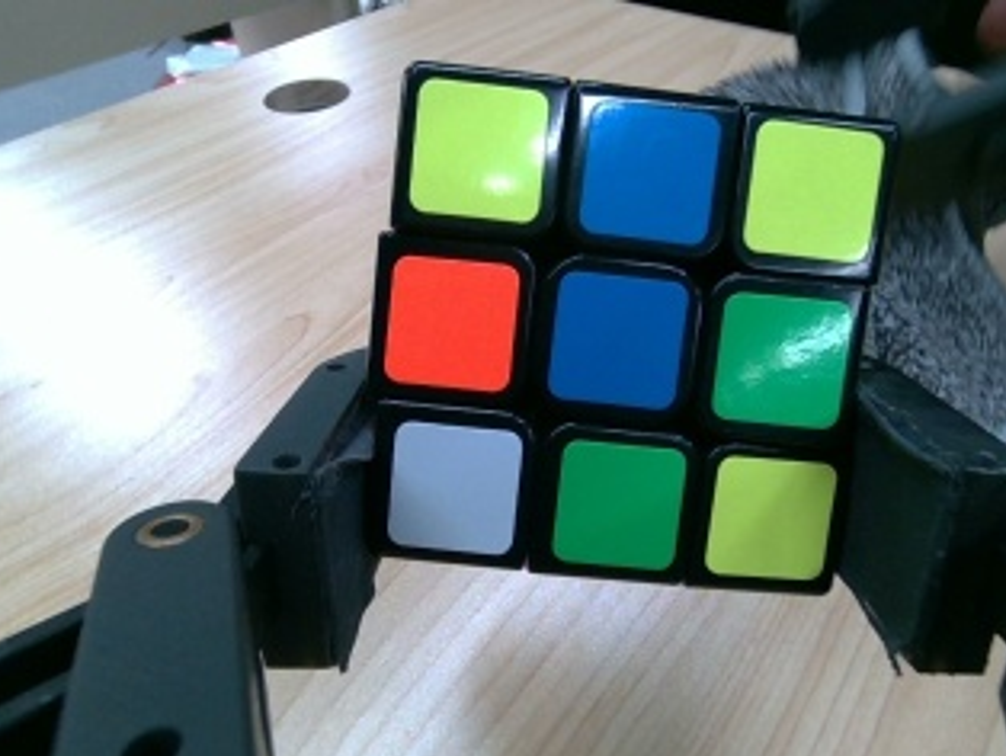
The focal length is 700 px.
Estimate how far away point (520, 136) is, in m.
0.083
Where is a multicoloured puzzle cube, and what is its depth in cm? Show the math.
Pixel: (632, 245)
Endpoints: (375, 302), (858, 366)
Size in the image = √((858 − 375)² + (366 − 302)²) = 487 px
Real size ≈ 6.0 cm
Depth = focal length × real size / size in the image = 700 × 6.0 / 487 = 8.6 cm
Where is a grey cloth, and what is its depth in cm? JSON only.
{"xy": [953, 328], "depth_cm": 21.7}
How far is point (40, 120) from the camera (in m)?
1.582
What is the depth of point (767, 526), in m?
0.085
